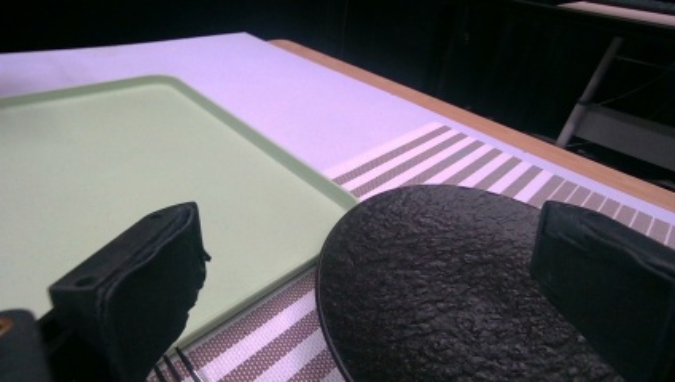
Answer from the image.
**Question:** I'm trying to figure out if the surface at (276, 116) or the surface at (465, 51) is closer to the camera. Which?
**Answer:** the surface at (276, 116)

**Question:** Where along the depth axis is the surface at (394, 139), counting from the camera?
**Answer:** about 0.40 meters

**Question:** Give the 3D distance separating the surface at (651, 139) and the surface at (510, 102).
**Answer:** about 0.55 meters

